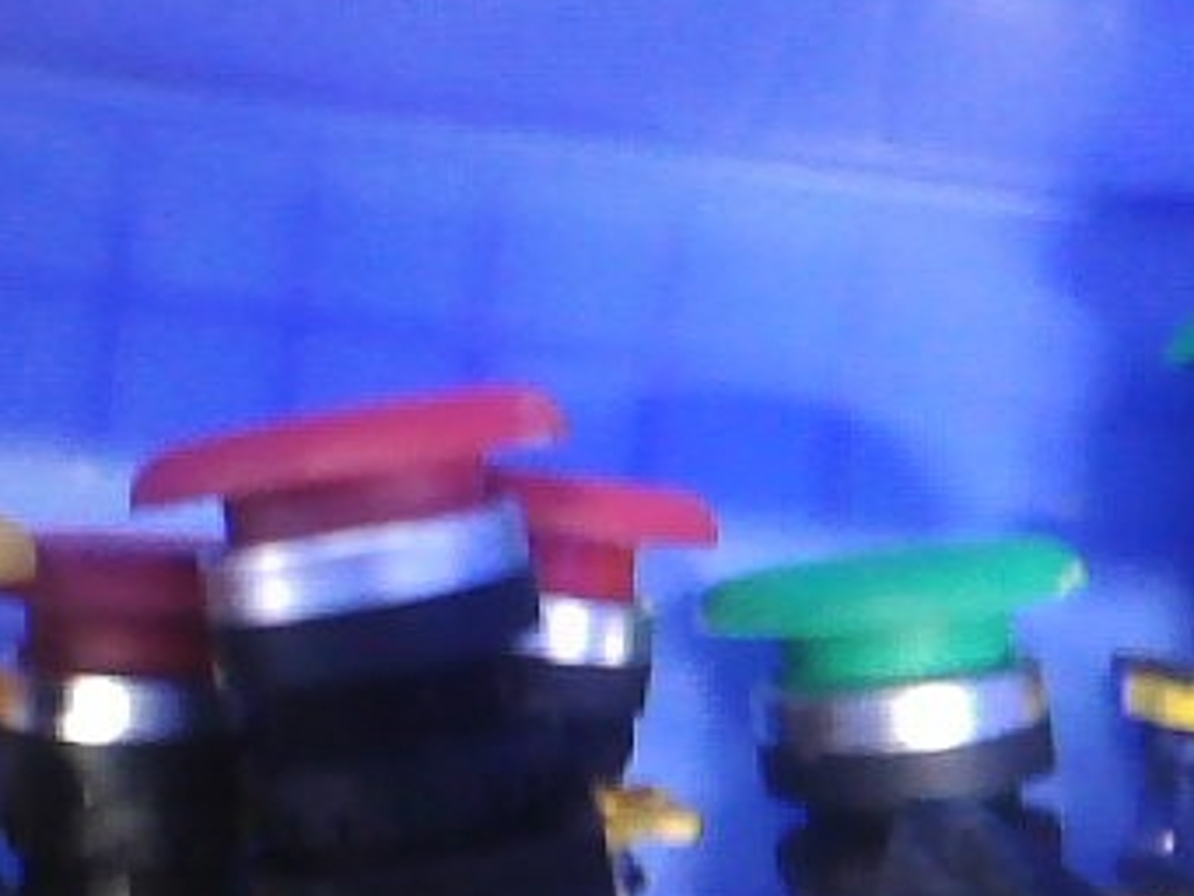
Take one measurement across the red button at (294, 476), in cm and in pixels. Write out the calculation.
Actual span ≈ 3.4 cm
Edges: (134, 503), (563, 433)
Span in pixels = sqrt((563 - 134)^2 + (503 - 433)^2) = 435 px
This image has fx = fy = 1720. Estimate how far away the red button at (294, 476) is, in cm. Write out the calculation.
Distance from the camera = focal length * actual span / span in pixels = 1720 * 3.4 / 435 = 13.4 cm
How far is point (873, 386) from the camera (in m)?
0.189
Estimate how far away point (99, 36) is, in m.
0.178
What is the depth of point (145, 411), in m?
0.188
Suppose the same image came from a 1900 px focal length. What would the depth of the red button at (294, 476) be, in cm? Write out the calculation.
Distance from the camera = focal length * actual span / span in pixels = 1900 * 3.4 / 435 = 14.9 cm
